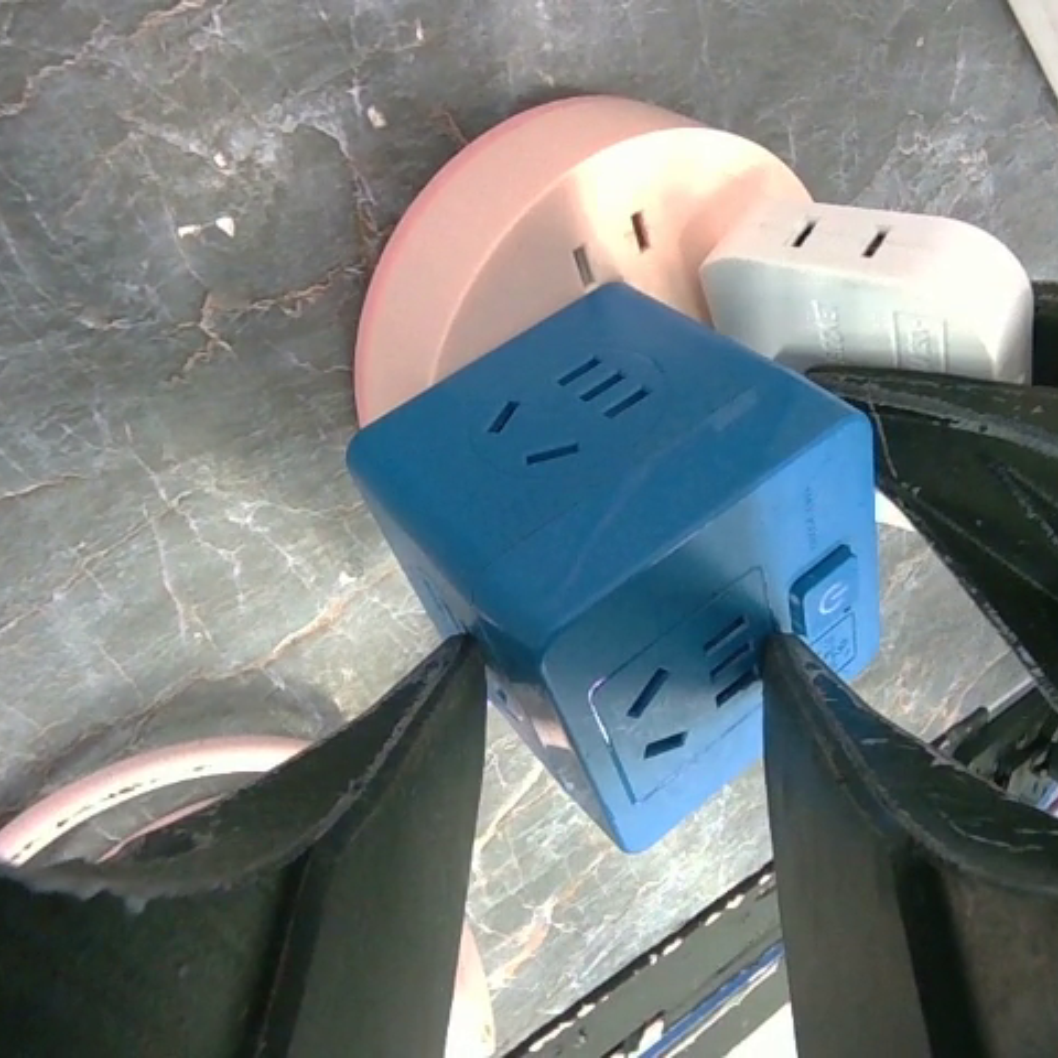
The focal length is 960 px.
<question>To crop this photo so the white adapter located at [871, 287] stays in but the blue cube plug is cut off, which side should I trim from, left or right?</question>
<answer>Left</answer>
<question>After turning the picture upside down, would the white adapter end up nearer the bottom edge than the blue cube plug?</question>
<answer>Yes</answer>
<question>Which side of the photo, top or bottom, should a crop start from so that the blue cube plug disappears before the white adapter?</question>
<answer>Bottom</answer>
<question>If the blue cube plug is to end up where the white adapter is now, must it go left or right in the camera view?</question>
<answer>Right</answer>
